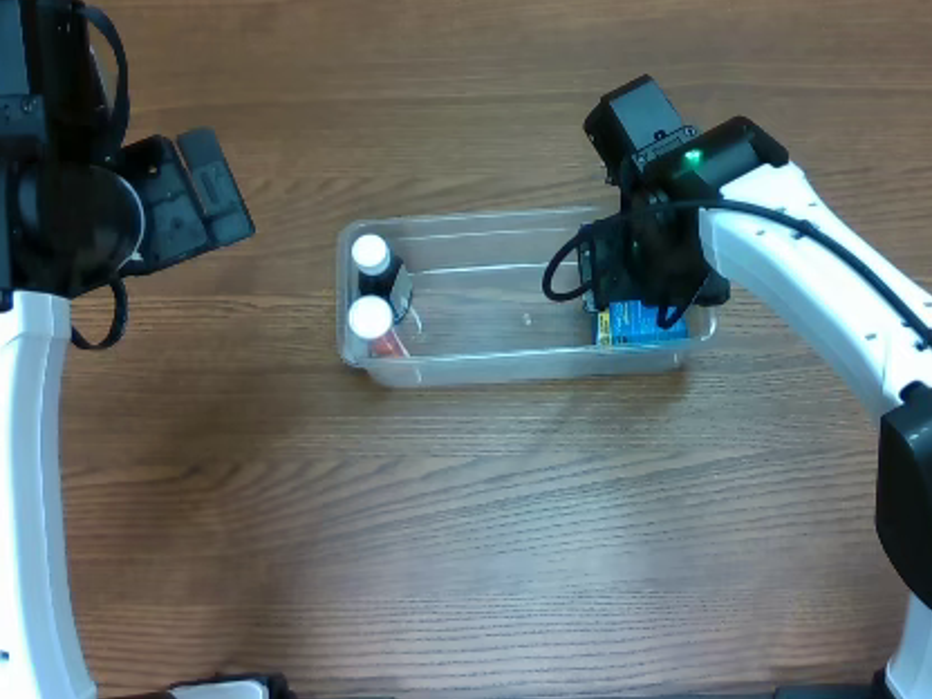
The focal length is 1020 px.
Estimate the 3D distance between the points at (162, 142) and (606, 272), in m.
0.343
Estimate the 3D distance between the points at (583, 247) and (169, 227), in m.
0.339
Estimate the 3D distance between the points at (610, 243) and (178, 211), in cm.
33.7
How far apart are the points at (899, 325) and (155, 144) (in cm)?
40.3
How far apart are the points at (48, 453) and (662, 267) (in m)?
0.433
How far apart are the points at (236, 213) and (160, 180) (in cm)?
4.5
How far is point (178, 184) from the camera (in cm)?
56.2
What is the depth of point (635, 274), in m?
0.767
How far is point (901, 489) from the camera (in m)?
0.480
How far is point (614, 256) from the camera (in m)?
0.783
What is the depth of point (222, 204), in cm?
58.5
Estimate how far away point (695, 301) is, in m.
0.790
